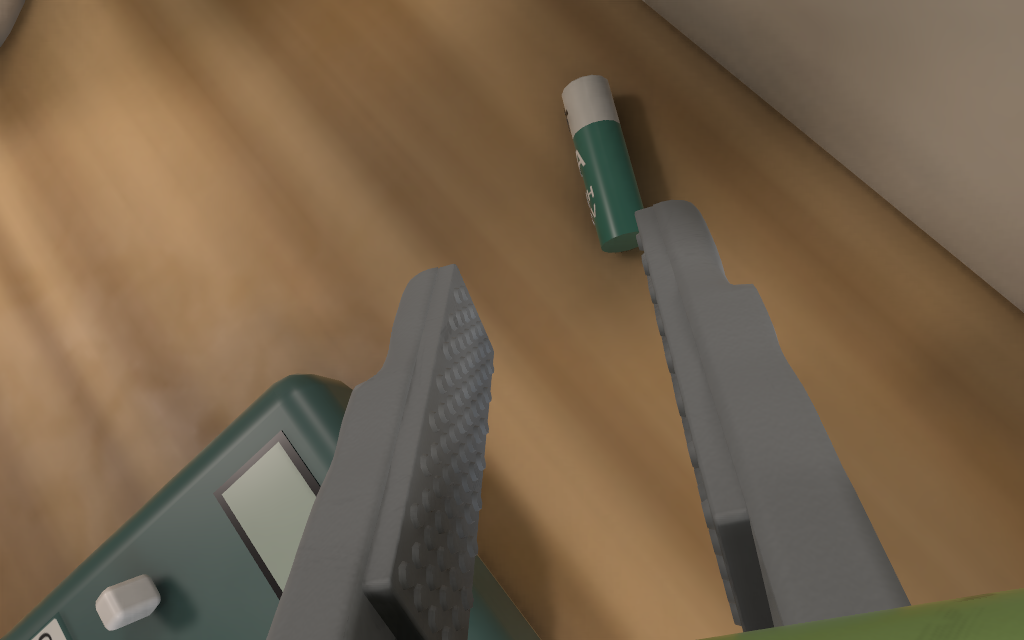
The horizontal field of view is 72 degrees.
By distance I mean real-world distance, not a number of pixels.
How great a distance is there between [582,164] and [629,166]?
13 millimetres

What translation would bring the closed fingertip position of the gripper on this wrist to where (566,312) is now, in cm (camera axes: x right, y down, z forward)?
(0.6, 1.1, 5.7)

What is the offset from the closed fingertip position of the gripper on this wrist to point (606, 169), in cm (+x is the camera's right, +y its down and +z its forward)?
(1.6, -2.7, 4.8)

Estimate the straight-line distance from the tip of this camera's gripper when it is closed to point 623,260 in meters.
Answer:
0.06

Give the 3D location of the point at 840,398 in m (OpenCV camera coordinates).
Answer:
(0.083, 0.020, 0.179)

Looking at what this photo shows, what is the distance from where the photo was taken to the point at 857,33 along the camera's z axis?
0.14 m

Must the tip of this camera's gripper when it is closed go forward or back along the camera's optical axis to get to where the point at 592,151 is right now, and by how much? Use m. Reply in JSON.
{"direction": "forward", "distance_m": 0.051}

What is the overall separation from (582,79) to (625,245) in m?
0.05

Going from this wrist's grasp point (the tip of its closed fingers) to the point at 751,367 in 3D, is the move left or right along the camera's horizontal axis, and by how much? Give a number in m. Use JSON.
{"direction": "right", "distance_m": 0.018}

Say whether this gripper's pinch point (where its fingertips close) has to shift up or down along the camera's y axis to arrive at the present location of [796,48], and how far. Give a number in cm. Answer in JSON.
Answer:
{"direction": "up", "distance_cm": 4.9}

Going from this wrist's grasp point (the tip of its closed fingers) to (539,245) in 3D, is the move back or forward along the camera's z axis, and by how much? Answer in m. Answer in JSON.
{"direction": "forward", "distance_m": 0.064}

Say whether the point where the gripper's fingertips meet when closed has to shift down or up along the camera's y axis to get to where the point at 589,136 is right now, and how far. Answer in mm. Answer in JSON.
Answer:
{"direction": "up", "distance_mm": 37}

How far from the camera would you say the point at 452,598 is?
8.8cm

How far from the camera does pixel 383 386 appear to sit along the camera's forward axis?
0.341 ft

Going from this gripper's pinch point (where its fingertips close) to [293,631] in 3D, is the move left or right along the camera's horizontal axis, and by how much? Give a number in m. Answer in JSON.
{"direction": "left", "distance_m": 0.032}

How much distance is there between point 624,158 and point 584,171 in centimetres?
1.2

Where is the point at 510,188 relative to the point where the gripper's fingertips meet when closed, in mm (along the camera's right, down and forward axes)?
(-10, -26, 70)

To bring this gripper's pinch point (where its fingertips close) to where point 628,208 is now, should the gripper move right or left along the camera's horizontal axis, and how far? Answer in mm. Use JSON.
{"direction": "right", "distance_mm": 22}

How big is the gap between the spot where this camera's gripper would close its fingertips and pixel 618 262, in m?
0.06

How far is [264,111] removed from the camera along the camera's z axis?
24.6 cm
